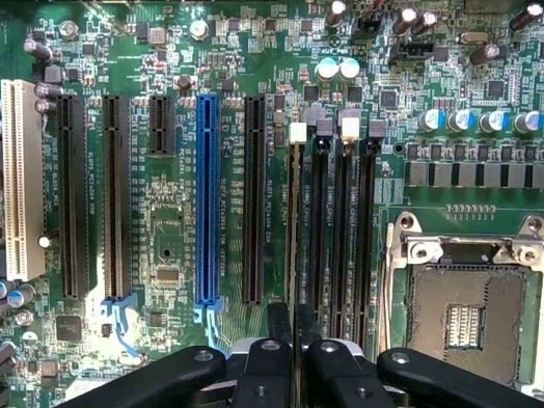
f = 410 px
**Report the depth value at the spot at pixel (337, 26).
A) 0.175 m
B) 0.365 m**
A) 0.175 m

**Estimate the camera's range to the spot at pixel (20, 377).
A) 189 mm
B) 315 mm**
A) 189 mm

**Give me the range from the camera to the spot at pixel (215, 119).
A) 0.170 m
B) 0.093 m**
A) 0.170 m

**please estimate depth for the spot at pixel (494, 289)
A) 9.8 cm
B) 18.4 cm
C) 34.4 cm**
B) 18.4 cm

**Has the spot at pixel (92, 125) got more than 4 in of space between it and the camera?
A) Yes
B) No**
A) Yes

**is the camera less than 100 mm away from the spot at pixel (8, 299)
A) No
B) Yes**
A) No

